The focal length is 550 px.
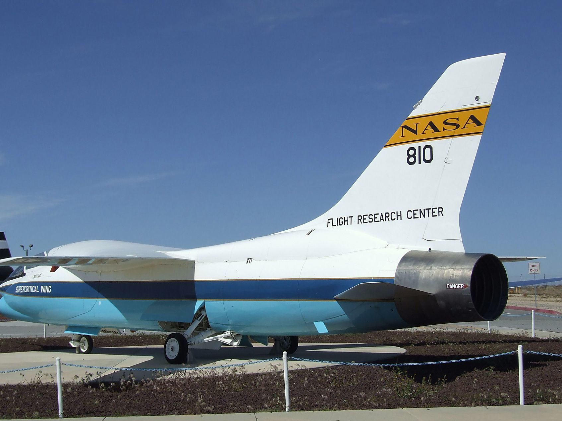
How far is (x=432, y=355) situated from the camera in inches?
518

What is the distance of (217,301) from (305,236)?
261 centimetres

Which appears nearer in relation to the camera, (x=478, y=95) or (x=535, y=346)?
(x=478, y=95)

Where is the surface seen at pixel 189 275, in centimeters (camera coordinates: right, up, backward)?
(-218, -156, -1307)

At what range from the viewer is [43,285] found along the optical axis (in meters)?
15.4

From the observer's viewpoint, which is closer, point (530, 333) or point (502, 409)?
point (502, 409)

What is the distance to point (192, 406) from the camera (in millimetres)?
8431

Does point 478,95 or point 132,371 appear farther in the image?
point 132,371

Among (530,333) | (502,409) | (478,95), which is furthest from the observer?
(530,333)

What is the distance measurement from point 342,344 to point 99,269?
24.4 ft

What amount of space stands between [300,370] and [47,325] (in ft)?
69.1

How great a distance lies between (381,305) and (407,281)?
0.78 metres

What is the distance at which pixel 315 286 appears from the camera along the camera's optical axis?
10.7 m

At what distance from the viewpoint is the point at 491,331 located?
62.2 ft

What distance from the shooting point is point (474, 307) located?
890cm

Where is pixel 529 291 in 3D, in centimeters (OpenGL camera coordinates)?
(3475, -1131, -7754)

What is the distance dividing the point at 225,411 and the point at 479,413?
11.9 feet

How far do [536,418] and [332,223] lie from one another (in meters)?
5.47

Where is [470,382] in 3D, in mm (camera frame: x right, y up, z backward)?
(3330, -3023, -9702)

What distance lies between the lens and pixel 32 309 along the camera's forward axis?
1557 cm

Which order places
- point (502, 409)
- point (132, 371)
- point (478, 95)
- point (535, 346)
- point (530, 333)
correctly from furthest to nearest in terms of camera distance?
point (530, 333), point (535, 346), point (132, 371), point (478, 95), point (502, 409)

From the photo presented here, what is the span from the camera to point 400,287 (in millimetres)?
9476

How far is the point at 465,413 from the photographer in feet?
25.4
